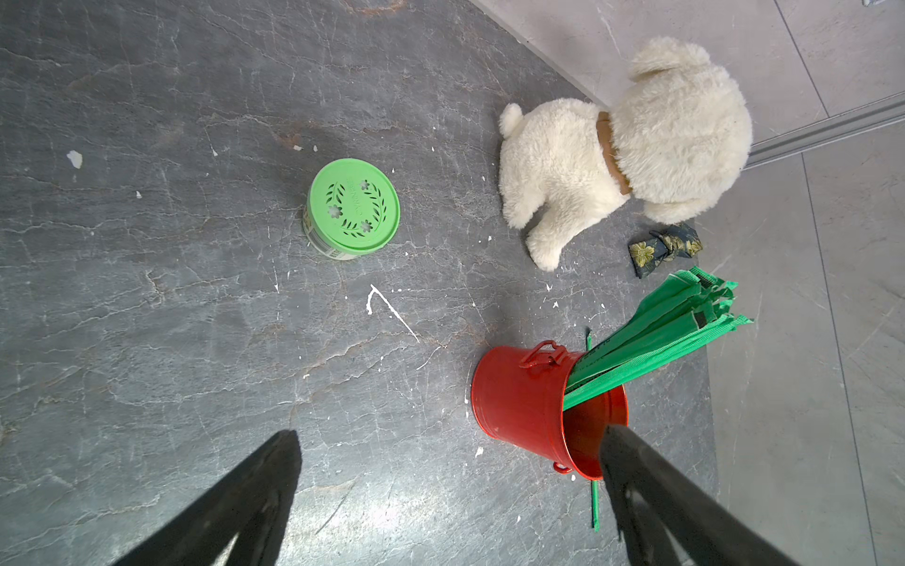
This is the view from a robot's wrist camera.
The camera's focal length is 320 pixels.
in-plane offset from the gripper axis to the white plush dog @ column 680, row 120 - 19.2 cm right, 7.3 cm up.
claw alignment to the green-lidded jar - 7.4 cm left, 1.4 cm up.
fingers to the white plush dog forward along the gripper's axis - 22.8 cm.
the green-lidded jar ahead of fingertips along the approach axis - 16.0 cm.
